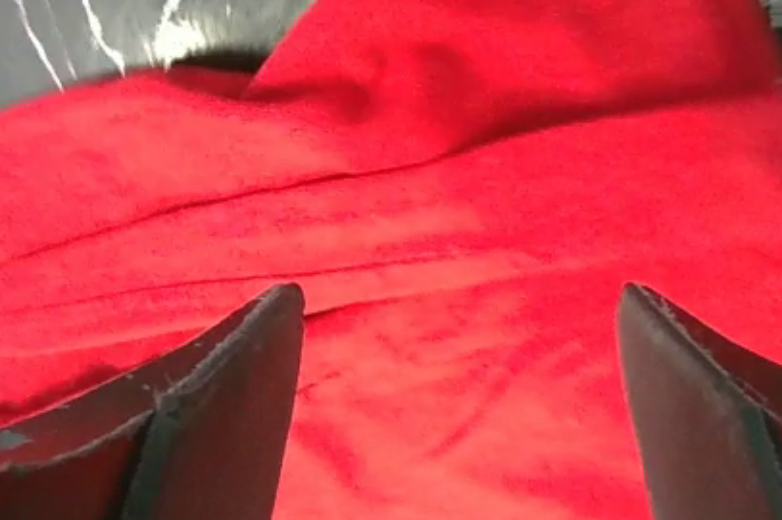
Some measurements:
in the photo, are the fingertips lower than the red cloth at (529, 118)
Yes.
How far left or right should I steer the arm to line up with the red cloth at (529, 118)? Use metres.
0.019 m to the right to line up with the red cloth.
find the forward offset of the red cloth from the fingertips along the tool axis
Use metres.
0.065 m.
